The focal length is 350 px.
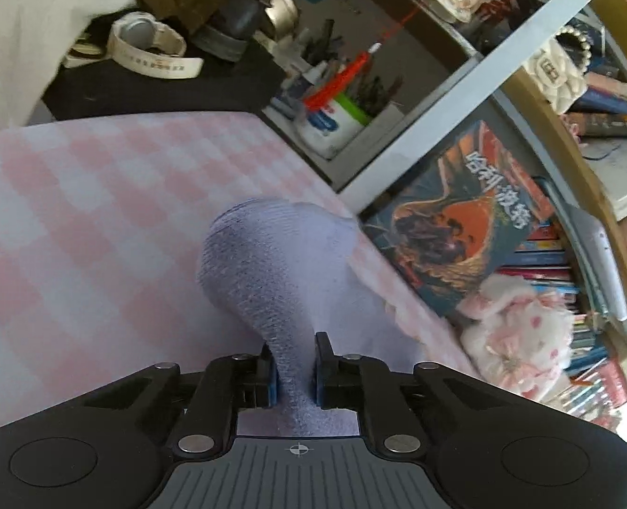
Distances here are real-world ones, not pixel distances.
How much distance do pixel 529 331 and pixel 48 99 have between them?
628 mm

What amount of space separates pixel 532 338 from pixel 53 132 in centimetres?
59.4

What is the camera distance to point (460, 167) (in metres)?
0.442

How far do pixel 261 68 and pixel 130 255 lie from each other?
1.184ft

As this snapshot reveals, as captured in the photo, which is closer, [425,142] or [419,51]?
[425,142]

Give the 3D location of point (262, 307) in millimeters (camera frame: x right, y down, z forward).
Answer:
(-19, 19, 127)

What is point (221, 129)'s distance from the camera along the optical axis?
0.353 m

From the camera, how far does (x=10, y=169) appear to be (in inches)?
5.10

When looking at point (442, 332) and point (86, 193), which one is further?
point (442, 332)

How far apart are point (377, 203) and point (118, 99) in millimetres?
361

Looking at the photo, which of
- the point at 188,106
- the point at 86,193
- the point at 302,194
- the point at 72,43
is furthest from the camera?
the point at 302,194

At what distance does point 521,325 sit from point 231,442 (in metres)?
0.512

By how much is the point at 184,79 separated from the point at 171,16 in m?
0.088

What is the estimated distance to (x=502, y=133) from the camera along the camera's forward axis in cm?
58.6

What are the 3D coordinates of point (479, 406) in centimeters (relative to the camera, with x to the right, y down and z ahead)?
(4.1, 3.7, 7.4)

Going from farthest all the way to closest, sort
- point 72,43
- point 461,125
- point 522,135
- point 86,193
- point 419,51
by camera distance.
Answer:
1. point 419,51
2. point 522,135
3. point 461,125
4. point 72,43
5. point 86,193

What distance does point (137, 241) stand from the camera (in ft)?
0.582

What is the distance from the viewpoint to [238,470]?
52 mm

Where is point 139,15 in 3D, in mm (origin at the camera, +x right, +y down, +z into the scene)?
(-163, -228, 246)

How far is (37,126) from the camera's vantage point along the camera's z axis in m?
0.158

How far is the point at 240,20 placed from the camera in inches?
12.56

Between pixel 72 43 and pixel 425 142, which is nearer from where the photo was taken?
pixel 72 43

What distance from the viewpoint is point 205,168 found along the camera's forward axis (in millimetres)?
279
